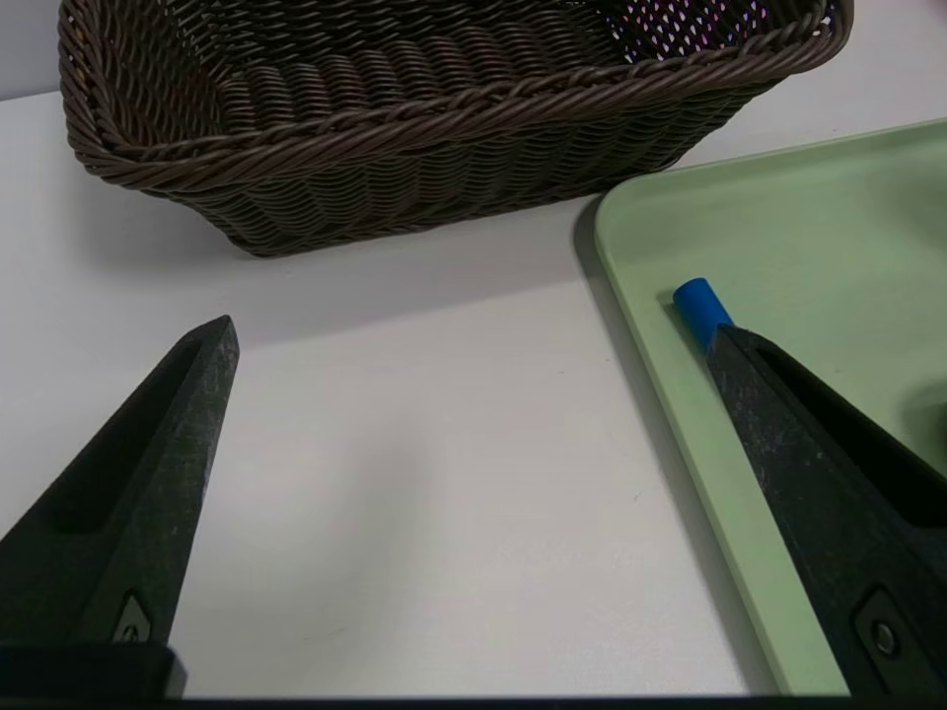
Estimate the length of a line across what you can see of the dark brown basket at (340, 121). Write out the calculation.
Actual size ≈ 26.3 cm
Edge pixels: (68, 128), (714, 128)
Size in the image = 714 - 68 = 646 px
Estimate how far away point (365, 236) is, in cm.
31.7
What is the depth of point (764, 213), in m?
0.31
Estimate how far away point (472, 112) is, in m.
0.22
